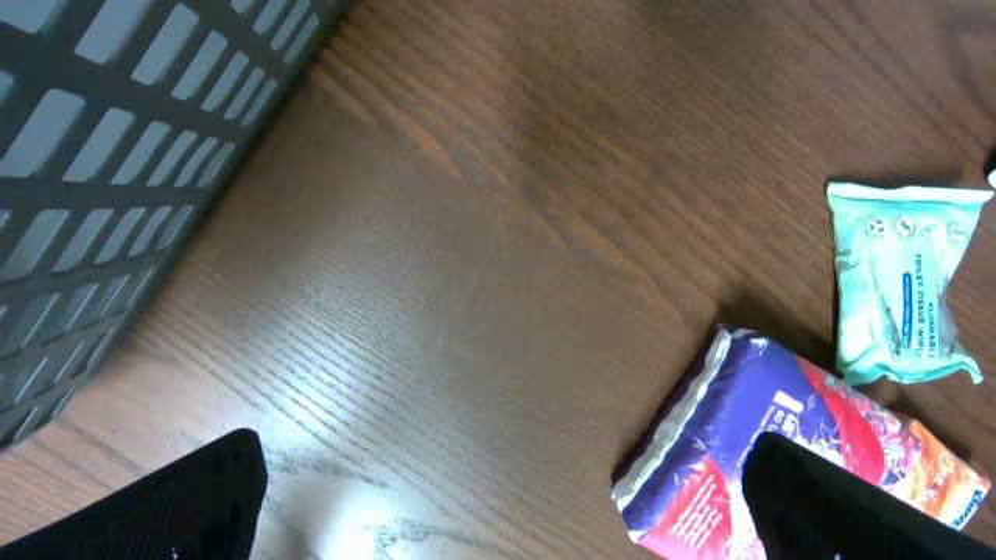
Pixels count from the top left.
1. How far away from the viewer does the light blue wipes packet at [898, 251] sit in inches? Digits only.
11.5
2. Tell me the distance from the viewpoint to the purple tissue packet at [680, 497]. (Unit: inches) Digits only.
10.6
